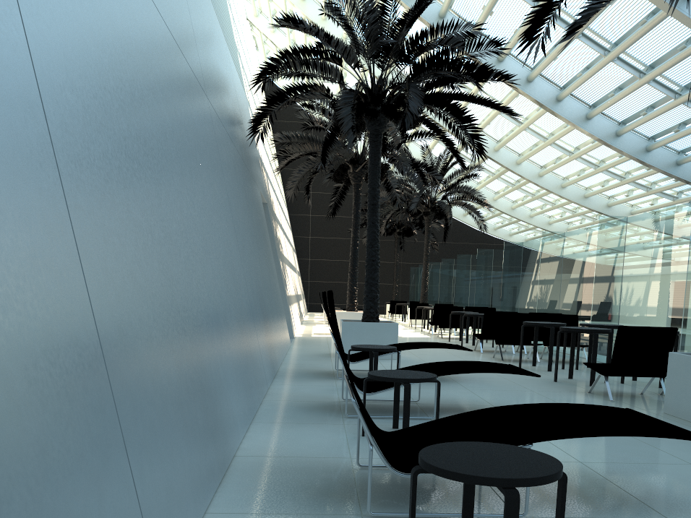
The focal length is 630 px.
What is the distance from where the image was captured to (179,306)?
11.7 ft

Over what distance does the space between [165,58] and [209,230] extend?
4.23 ft

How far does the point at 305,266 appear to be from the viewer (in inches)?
1427

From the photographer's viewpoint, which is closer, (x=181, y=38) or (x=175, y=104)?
(x=175, y=104)

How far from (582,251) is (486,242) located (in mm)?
23929

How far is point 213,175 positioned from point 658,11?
1100 centimetres

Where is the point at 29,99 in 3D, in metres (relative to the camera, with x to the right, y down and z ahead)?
(-1.00, -0.49, 2.12)

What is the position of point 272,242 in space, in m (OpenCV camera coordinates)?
(-1.76, -0.38, 15.44)

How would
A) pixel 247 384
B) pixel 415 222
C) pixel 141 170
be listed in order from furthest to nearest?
1. pixel 415 222
2. pixel 247 384
3. pixel 141 170

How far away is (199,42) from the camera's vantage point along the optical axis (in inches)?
305

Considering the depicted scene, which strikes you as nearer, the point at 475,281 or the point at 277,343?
the point at 277,343

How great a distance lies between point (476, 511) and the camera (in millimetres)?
3185

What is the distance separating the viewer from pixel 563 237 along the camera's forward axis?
1414 centimetres

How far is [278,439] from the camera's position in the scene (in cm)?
471

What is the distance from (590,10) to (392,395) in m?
5.14

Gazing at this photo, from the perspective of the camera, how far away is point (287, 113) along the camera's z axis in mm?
36622

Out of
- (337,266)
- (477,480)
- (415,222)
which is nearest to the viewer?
(477,480)

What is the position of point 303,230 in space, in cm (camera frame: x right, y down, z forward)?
(-238, -153, 3633)

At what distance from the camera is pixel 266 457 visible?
13.7 ft

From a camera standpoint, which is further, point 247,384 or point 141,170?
point 247,384

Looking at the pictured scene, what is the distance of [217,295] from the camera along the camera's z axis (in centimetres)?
501

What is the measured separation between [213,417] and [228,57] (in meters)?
9.56

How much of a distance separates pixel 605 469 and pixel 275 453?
2.28m
